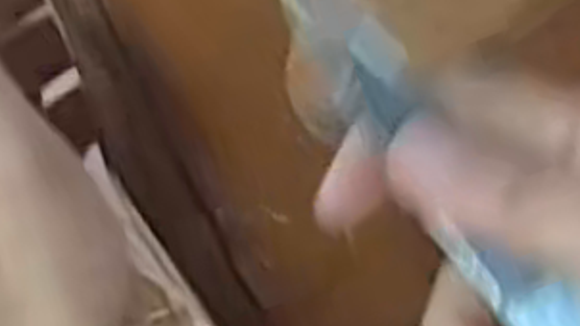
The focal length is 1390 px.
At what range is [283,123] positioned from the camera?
377 millimetres

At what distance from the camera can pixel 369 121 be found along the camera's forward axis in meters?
0.326

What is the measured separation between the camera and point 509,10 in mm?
425

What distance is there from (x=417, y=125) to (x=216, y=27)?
0.068 metres

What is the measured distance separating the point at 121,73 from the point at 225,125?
1.30 inches

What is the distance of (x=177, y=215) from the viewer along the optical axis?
38.3 cm

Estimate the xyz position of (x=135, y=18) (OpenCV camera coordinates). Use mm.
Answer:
(-38, -36, 353)

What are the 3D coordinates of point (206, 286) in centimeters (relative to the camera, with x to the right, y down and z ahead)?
(-2.3, 3.5, 39.5)

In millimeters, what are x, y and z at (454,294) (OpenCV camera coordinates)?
(38, 31, 321)

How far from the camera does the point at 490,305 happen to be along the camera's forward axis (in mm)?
319

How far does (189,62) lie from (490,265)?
0.098m

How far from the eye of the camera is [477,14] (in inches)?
16.89

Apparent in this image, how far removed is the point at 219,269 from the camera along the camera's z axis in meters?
0.394

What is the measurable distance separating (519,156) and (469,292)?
3.5cm

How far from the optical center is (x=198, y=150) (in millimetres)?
375

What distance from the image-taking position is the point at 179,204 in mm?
381
